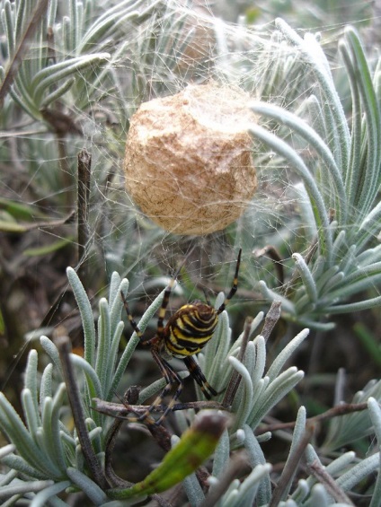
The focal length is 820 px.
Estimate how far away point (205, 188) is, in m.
0.152
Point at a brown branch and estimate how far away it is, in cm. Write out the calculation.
Pixel: (318, 417)
Edges: (256, 432), (367, 405)
Span in the image = √((367 − 256)² + (432 − 405)²) = 114 px
Physical span ≈ 2.0 cm
Depth = focal length × physical span / span in the image = 820 × 2.0 / 114 = 14.4 cm
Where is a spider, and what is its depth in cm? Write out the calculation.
Pixel: (181, 342)
Edges: (151, 423), (241, 249)
Span in the image = √((241 − 151)² + (423 − 249)²) = 196 px
Physical span ≈ 3.8 cm
Depth = focal length × physical span / span in the image = 820 × 3.8 / 196 = 15.9 cm
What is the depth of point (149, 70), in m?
0.183
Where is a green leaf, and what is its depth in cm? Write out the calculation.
Pixel: (180, 458)
Edges: (115, 499), (226, 418)
Span in the image = √((226 − 115)² + (499 − 418)²) = 137 px
Physical span ≈ 2.0 cm
Depth = focal length × physical span / span in the image = 820 × 2.0 / 137 = 12.0 cm
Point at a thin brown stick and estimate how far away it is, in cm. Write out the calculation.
Pixel: (83, 211)
Edges: (84, 150), (84, 286)
Span in the image = 286 − 150 = 136 px
Physical span ≈ 2.8 cm
Depth = focal length × physical span / span in the image = 820 × 2.8 / 136 = 16.9 cm
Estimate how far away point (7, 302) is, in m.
0.197
